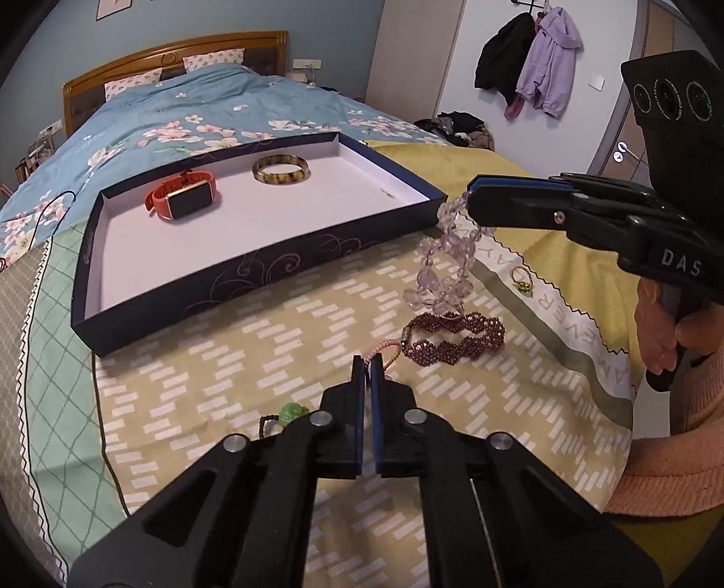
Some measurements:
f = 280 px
**i need the depth for the spot at (388, 357)**
about 5.9 inches

**What distance is the spot at (191, 410) from the camera at?**
about 4.2 inches

**So which is further, the spot at (311, 441) or the spot at (145, 371)?**
the spot at (145, 371)

**Depth reading at the spot at (244, 288)?**
about 6.2 inches

